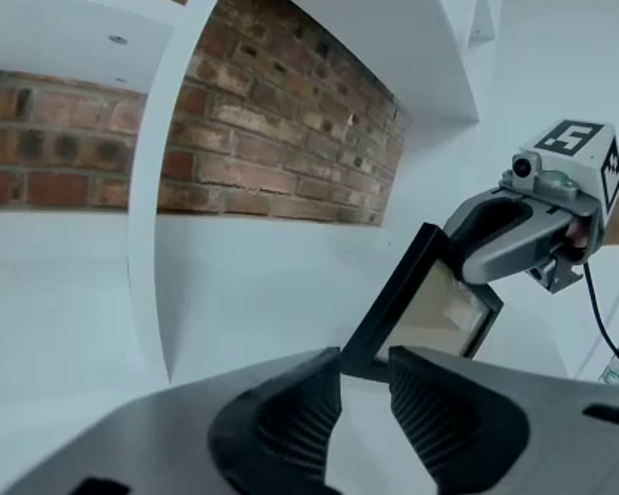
From the camera, how far is the brick wall at pixel [262, 131]? In cm, please. Reply in plain English.
The estimated depth of the brick wall at pixel [262, 131] from the camera is 45.5 cm.

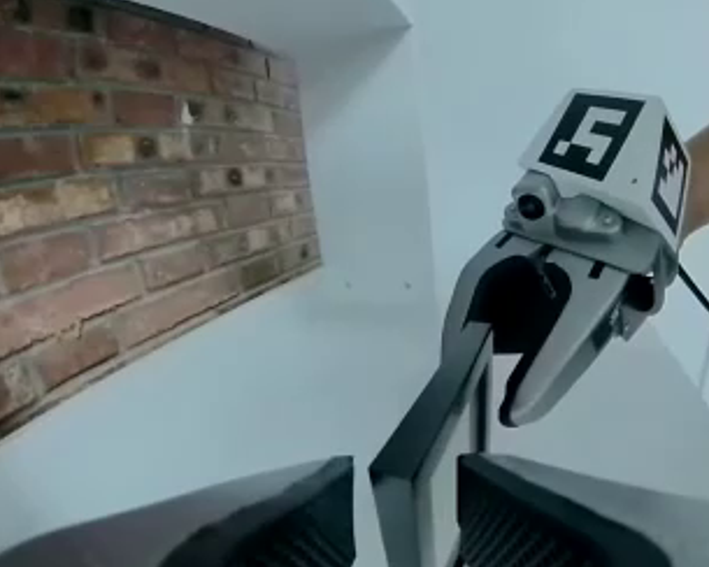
From the camera, how far is point [693, 36]? In cm, please. Reply in plain English.
The estimated depth of point [693, 36] from the camera is 45.9 cm.

